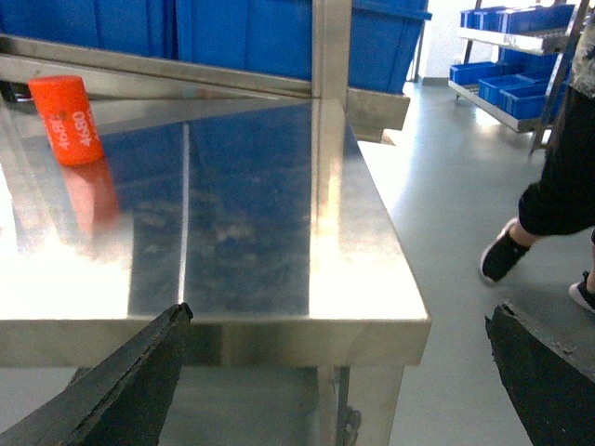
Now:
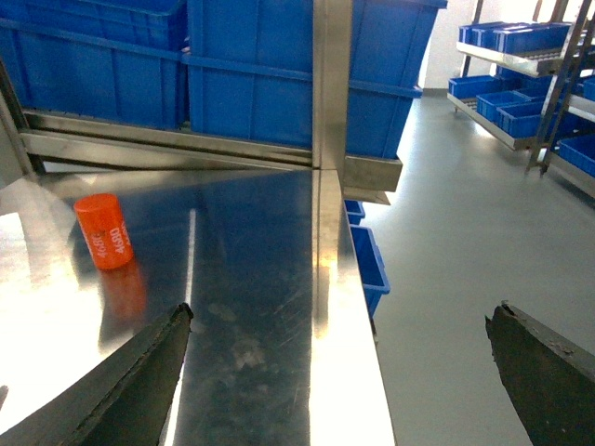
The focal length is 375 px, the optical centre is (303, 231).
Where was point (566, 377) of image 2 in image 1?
on the gripper
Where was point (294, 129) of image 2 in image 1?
[292, 58]
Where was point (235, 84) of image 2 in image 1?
[227, 3]
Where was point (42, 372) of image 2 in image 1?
out of view
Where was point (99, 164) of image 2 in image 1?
hidden
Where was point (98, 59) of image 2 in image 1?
out of view
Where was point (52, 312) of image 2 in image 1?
out of view
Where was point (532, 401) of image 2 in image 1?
on the gripper
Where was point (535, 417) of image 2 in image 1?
on the gripper
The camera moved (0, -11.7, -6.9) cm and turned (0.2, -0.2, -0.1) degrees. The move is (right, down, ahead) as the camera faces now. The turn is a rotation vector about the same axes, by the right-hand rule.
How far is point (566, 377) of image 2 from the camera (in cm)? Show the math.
Same point in image 1: it moves with the camera, so can't triangulate
Depth by eye ≈ 7.2 cm
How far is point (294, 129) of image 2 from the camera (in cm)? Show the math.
Same point in image 1: (292, 58)
Lens distortion: small
Corrected for the turn = (292, 58) rotated by (-0.2, 0.2, 0.1) degrees = (294, 60)
Disparity in y = 60 - 129 = -69 px
Pixels from centre = 60 - 231 = -171 px
Depth = (focal length * move down - pixels from centre * move ahead) / disparity = (375 * (-11.7) - (-171) * (-6.9)) / (-69) = (-4387.5 - 1179.9) / (-69) = -5567.4 / (-69) = 80.7 cm
